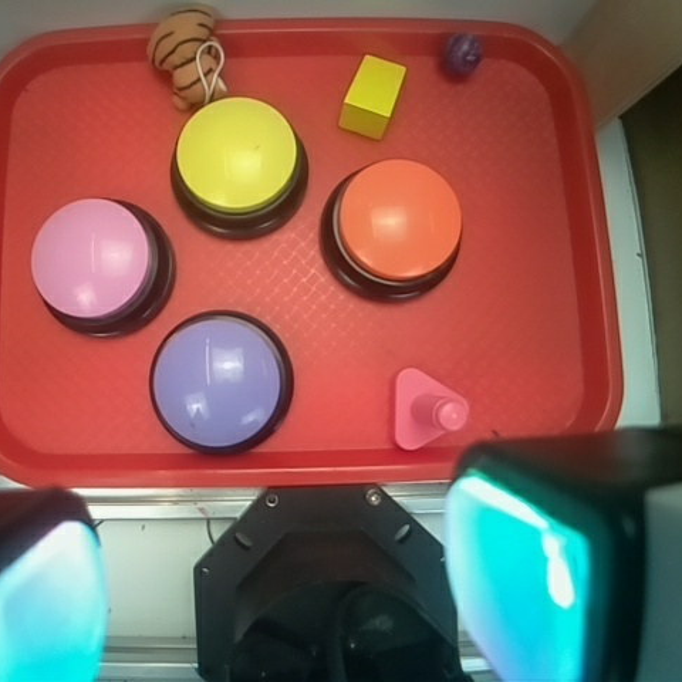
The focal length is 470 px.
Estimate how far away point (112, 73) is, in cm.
32.0
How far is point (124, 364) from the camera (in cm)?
29.7
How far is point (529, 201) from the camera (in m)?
0.312
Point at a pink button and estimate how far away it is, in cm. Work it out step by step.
Position in the image: (94, 259)
Opposite edges: (38, 285), (144, 232)
Size in the image = √((144 − 38)² + (285 − 232)²) = 119 px
Physical size ≈ 6.9 cm
Depth = focal length × physical size ÷ size in the image = 470 × 6.9 ÷ 119 = 27.3 cm
